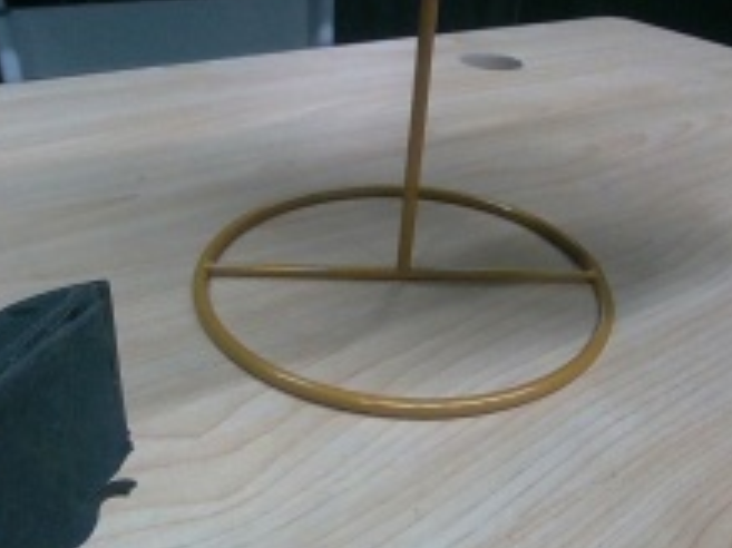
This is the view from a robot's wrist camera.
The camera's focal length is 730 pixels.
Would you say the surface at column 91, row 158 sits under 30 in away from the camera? yes
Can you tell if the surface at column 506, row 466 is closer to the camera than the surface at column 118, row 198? yes
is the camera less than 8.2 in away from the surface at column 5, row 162 no
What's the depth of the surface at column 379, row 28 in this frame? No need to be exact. about 98 in
